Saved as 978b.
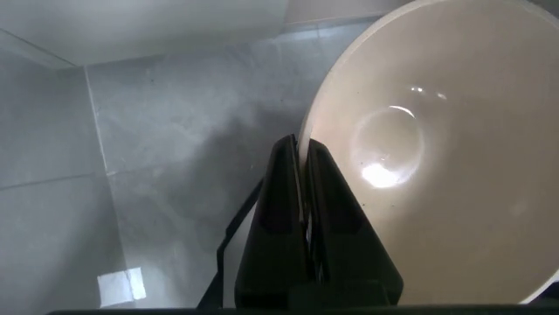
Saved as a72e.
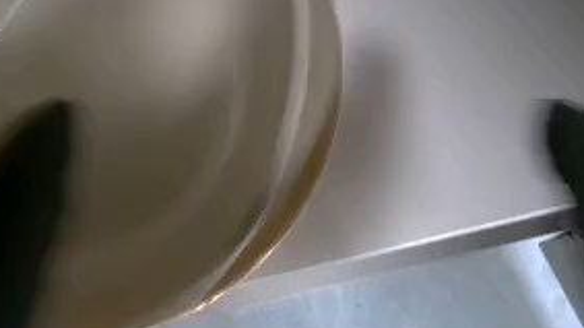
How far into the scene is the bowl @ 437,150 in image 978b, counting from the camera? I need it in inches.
That's 6.4 inches.
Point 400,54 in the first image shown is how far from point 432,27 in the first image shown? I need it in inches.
Just about 0.7 inches.
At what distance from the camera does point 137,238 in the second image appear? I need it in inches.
Point 137,238 in the second image sits about 6.5 inches away.
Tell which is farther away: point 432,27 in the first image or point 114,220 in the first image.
Point 114,220 in the first image is more distant.
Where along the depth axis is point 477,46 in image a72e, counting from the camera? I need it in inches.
I'd estimate 8.6 inches.
